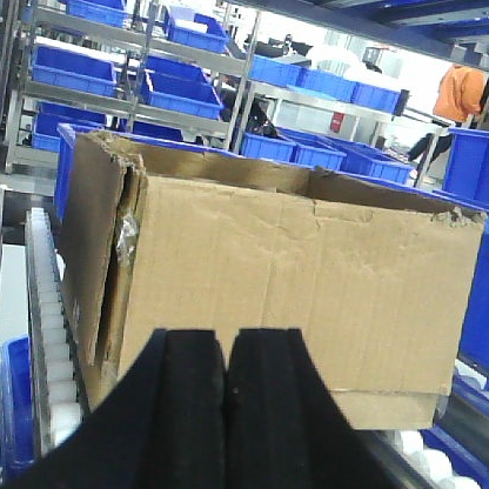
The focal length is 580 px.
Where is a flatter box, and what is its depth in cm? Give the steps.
Pixel: (387, 408)
Opposite edges: (383, 429), (385, 392)
Apparent span = √((385 − 383)² + (429 − 392)²) = 37 px
True span ≈ 3.3 cm
Depth = focal length × true span / apparent span = 580 × 3.3 / 37 = 51.7 cm
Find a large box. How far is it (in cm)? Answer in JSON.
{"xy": [300, 262], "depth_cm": 43.9}
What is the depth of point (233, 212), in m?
0.410
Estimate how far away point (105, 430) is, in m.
0.080
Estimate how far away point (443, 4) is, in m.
0.917
